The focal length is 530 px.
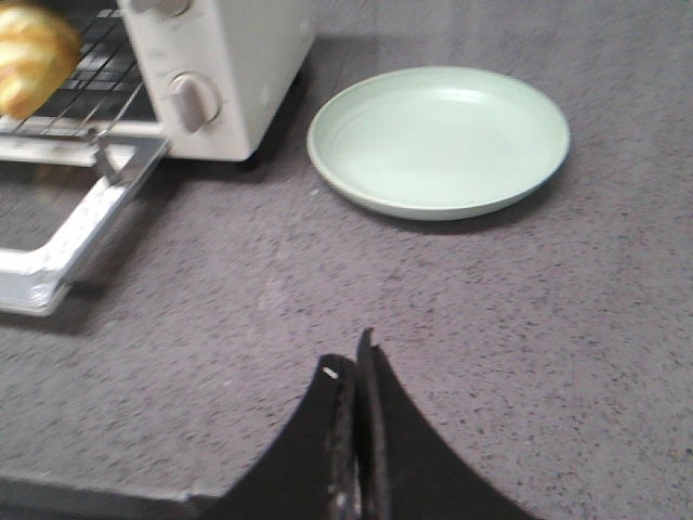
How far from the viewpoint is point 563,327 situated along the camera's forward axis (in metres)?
0.31

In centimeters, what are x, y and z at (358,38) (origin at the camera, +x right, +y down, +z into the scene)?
(1.8, -23.8, 61.0)

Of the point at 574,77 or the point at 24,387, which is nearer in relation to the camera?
the point at 24,387

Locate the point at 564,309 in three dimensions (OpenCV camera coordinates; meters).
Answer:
(0.130, 0.036, 0.316)

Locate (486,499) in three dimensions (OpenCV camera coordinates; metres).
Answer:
(0.017, 0.030, 0.064)

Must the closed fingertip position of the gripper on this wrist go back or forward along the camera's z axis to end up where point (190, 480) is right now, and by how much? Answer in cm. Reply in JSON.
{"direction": "forward", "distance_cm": 14.3}

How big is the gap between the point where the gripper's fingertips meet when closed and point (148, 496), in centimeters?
19.2

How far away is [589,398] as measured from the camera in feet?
0.90

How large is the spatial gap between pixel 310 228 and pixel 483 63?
287 mm

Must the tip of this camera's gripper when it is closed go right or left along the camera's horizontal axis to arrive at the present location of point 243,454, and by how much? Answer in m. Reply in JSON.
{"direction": "left", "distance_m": 0.053}

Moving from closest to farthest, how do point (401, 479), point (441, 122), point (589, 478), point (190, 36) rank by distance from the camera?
point (401, 479) < point (589, 478) < point (190, 36) < point (441, 122)

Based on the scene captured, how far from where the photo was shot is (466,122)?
456 mm

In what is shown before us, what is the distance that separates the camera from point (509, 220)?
374mm

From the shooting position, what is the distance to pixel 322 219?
390mm

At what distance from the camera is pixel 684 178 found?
0.39m

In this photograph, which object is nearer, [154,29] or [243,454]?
[243,454]

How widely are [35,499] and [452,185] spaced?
0.32 metres

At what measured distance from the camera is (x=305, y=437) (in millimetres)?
80

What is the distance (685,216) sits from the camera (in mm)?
365

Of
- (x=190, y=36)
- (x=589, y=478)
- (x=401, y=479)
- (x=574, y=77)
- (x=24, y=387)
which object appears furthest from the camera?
(x=574, y=77)

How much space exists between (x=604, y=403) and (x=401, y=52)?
1.391 feet

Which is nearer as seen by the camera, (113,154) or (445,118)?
(113,154)

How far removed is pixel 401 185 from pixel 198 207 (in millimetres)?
156

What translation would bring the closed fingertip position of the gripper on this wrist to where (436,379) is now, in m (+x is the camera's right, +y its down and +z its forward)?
(0.048, 0.039, 0.172)

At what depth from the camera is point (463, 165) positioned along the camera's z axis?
1.366ft

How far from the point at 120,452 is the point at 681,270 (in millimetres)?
338

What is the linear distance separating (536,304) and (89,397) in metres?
0.26
